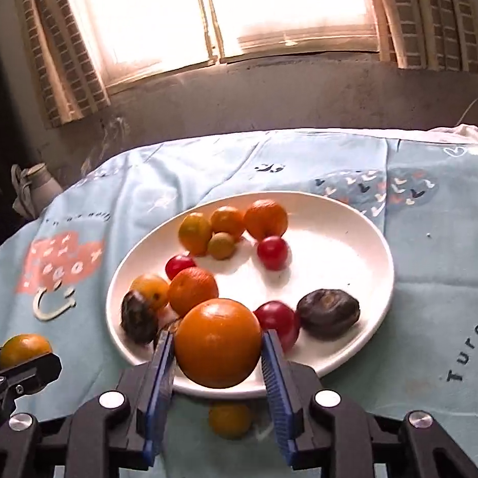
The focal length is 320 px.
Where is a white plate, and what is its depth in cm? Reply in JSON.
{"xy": [337, 248], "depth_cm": 29.6}
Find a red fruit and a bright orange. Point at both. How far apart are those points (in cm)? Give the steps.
Red fruit: at (275, 315), depth ~ 20.7 cm
Bright orange: at (218, 341), depth ~ 10.7 cm
Offset across the image ~ 3.8 cm
Depth offset = 20.7 - 10.7 = 10.0 cm
Straight-line distance = sqrt(offset across the image**2 + depth offset**2) = sqrt(3.8**2 + 10.0**2) = 10.7 cm
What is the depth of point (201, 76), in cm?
97.2
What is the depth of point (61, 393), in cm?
23.8
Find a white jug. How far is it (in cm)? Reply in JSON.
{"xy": [35, 185], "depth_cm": 93.3}
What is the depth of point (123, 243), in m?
0.372
